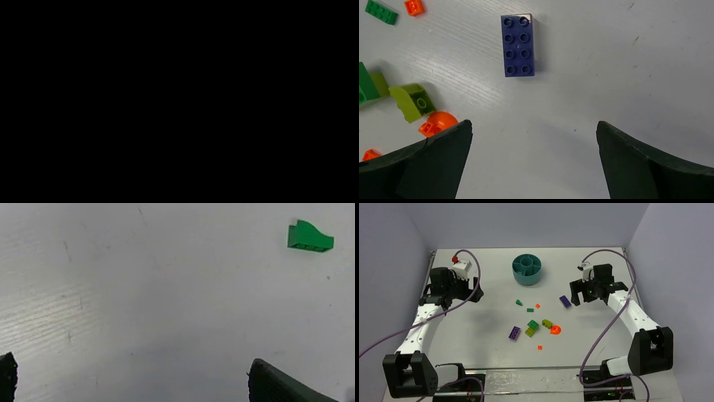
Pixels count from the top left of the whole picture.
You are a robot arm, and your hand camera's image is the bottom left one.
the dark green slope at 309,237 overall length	3.6 cm
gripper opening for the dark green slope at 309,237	1.9 cm
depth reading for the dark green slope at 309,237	32.0 cm
